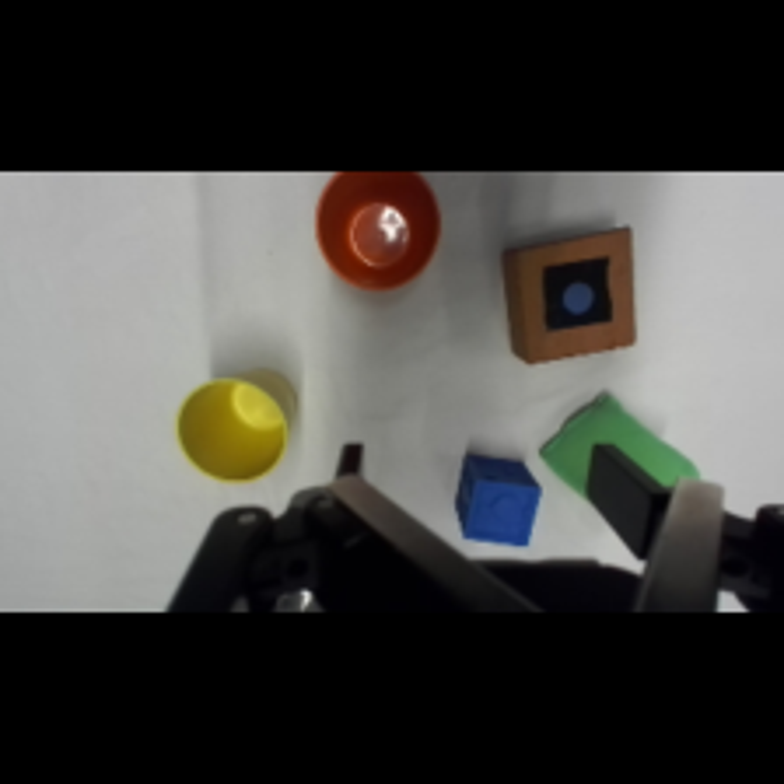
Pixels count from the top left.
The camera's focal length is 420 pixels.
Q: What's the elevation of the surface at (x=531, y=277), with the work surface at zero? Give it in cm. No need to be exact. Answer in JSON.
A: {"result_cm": 4}
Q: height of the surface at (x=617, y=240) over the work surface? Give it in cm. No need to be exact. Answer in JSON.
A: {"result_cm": 4}
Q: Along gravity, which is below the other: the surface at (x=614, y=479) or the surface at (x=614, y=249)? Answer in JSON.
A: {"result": "surface at (x=614, y=249)"}
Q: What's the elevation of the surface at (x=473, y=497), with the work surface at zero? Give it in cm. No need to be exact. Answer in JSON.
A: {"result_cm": 5}
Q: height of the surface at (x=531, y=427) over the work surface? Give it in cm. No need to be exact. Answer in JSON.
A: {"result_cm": 0}
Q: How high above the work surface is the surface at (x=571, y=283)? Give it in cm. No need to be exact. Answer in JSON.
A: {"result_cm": 4}
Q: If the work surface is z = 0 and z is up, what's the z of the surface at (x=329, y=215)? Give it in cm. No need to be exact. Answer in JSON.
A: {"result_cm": 3}
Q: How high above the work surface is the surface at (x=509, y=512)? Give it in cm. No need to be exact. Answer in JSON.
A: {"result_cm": 5}
